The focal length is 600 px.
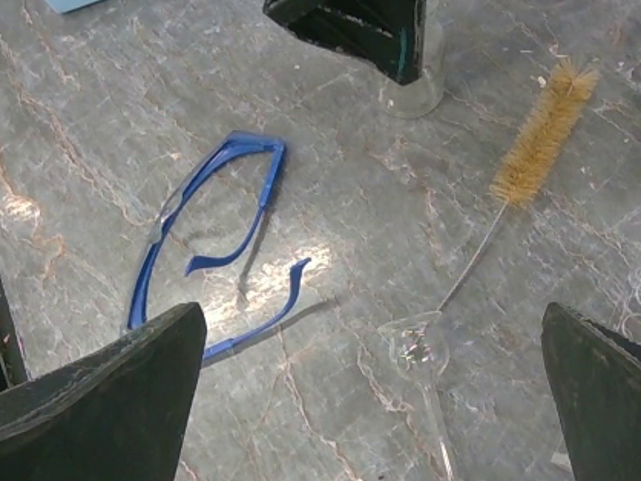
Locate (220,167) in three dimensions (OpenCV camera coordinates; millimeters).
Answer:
(-61, -45, 378)

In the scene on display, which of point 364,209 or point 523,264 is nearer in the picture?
point 523,264

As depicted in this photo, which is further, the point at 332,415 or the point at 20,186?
the point at 20,186

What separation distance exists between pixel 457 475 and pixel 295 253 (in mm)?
150

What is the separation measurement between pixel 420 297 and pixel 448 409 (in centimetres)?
6.2

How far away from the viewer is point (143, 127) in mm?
397

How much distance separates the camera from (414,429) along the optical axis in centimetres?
31.1

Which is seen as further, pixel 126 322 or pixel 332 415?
pixel 126 322

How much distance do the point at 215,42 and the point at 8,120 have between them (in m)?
0.146

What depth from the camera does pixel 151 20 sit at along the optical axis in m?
0.423

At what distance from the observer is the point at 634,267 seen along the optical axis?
0.317 meters

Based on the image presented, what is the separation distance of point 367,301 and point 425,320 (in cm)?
3.4

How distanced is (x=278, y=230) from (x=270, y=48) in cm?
12.8

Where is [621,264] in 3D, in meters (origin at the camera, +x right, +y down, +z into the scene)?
(0.168, 0.013, 0.319)

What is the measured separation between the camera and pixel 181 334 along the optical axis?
0.453ft

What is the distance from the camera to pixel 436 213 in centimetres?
34.6

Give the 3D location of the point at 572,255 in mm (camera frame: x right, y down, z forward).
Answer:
(142, 8, 325)

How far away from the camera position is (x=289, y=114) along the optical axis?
1.255 feet

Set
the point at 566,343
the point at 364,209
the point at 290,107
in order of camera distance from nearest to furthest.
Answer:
the point at 566,343, the point at 364,209, the point at 290,107

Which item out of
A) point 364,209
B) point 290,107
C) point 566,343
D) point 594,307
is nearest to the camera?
point 566,343

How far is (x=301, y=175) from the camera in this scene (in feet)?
1.207

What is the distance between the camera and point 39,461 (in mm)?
82

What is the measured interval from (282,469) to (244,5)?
299 mm
